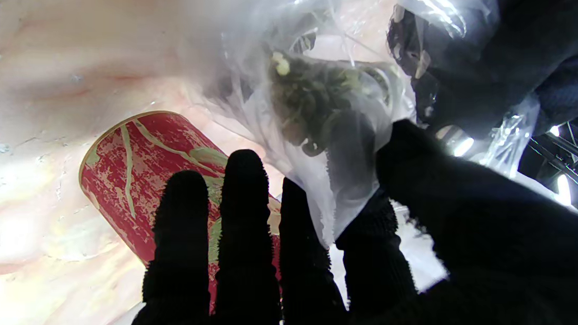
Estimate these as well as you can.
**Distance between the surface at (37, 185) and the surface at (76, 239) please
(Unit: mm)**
78

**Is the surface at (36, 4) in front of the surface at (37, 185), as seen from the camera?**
yes

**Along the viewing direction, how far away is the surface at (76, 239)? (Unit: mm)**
251

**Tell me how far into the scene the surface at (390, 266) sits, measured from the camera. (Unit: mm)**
101

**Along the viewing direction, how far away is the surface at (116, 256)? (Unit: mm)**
308

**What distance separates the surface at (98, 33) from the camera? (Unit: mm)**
167

